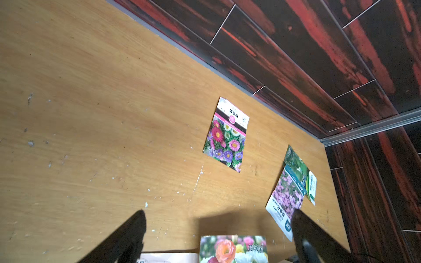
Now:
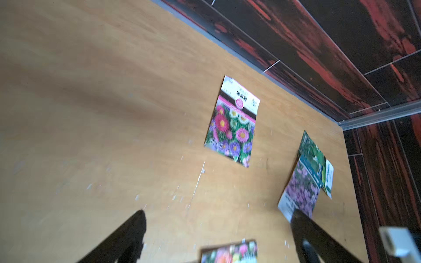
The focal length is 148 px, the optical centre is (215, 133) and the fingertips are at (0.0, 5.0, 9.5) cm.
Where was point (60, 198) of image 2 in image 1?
[92, 185]
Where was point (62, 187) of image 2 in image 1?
[94, 177]
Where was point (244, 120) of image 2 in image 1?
[236, 133]
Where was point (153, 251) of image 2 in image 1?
[160, 235]
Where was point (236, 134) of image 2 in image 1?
[229, 144]
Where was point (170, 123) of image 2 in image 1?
[176, 132]
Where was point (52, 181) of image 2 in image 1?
[87, 172]
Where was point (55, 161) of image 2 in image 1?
[90, 157]
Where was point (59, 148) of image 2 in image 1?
[93, 147]
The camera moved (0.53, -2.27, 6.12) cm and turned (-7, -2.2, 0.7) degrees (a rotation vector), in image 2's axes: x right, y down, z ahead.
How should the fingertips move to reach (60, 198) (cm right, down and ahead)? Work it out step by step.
Match in image 1: (92, 185)
Lens distortion: small
With the camera's turn undone = (92, 185) rotated by (7, 2.2, -0.7) degrees = (106, 166)
Parallax in x = 106 - 60 = 46 px
Pixels from centre = 106 - 215 = -109 px
Depth = (focal length * move right - pixels from centre * move ahead) / parallax = (148 * 0.53 - (-109) * 6.12) / 46 = (78.44 - (-667.08)) / 46 = 745.52 / 46 = 16.2 cm
Right of the camera: about -17.1 cm
Down from the camera: about 6.7 cm
Offset = (right, down, depth) - fingertips = (-17.1, 6.7, 16.2) - (0.0, 5.0, 9.5) = (-17.1, 1.7, 6.7) cm
Between the fingers? no
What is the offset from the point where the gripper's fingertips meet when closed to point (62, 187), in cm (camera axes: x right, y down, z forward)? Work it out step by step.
Match in image 1: (94, 177)
Lens distortion: small
With the camera's turn undone = (94, 177) rotated by (7, 2.2, -0.7) degrees = (107, 158)
Parallax in x = 107 - 62 = 45 px
Pixels from centre = 107 - 215 = -108 px
Depth = (focal length * move right - pixels from centre * move ahead) / parallax = (148 * 0.53 - (-108) * 6.12) / 45 = (78.44 - (-660.96)) / 45 = 739.4 / 45 = 16.4 cm
Right of the camera: about -17.1 cm
Down from the camera: about 5.7 cm
Offset = (right, down, depth) - fingertips = (-17.1, 5.7, 16.4) - (0.0, 5.0, 9.5) = (-17.1, 0.7, 6.9) cm
Between the fingers? no
